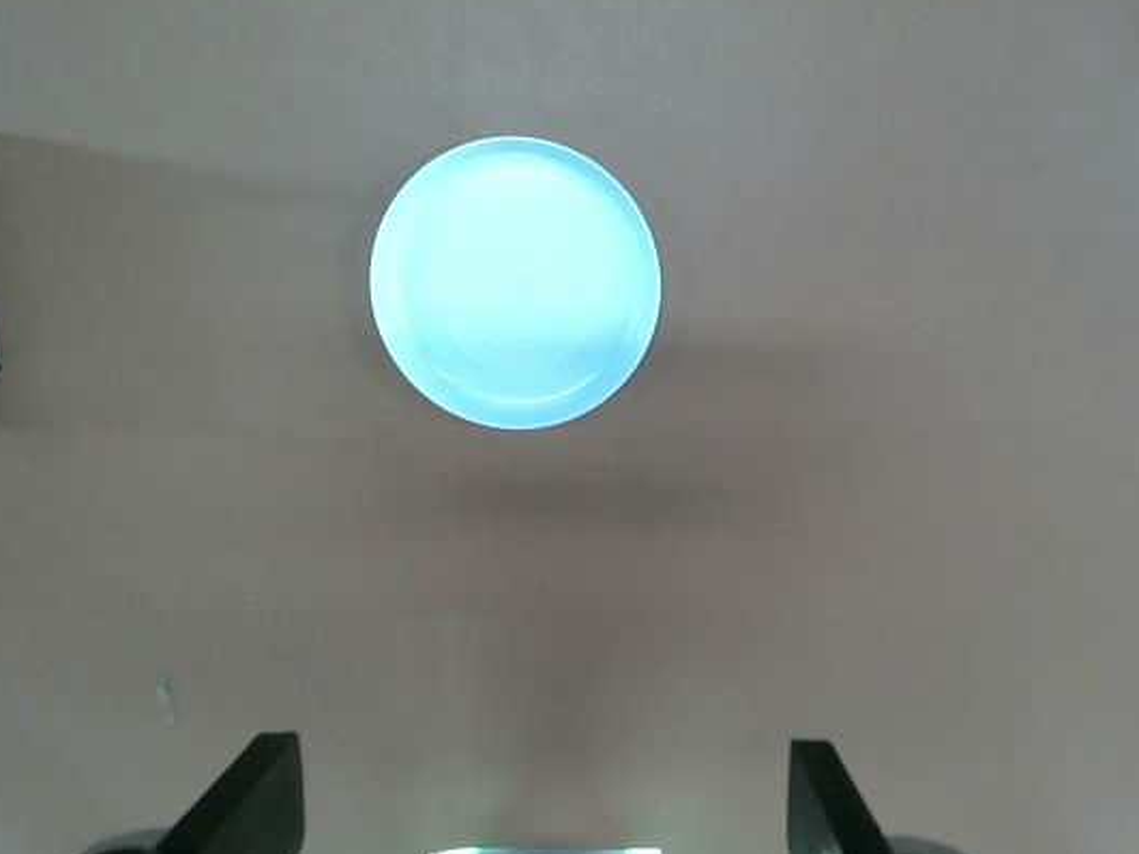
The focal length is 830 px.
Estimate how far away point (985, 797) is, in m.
0.700
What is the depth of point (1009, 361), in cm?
58.1
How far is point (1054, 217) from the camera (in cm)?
55.2
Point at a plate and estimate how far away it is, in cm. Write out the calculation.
Pixel: (513, 262)
Opposite edges: (514, 138), (514, 428)
Size in the image = 428 - 138 = 290 px
Actual size ≈ 18.5 cm
Distance from the camera = focal length · actual size / size in the image = 830 · 18.5 / 290 = 52.9 cm
